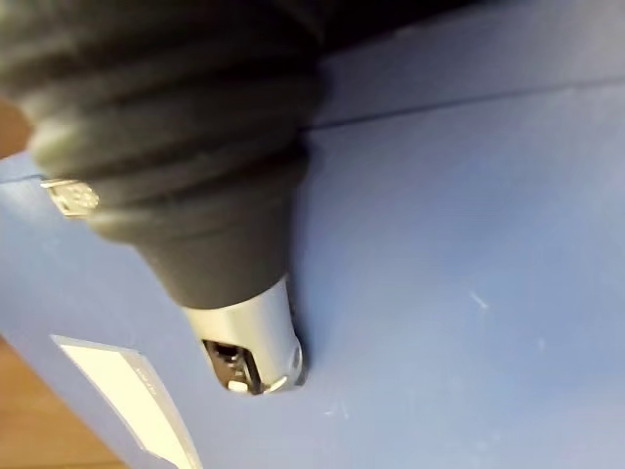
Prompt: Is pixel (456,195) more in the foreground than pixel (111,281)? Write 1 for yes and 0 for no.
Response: 1

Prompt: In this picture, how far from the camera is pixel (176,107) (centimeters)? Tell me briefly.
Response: Somewhere near 5.9 cm.

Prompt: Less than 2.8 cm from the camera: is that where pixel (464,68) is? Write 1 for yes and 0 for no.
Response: 0

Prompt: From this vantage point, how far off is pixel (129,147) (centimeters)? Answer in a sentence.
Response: The camera is 6.5 cm from pixel (129,147).

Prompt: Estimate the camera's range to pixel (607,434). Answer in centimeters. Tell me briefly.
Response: Estimated at 9.4 cm.

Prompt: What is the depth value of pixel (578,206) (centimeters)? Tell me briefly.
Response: 6.7 cm or so.

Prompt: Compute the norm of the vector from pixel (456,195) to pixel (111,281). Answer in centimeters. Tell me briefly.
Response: Straight line: 16.6 cm.

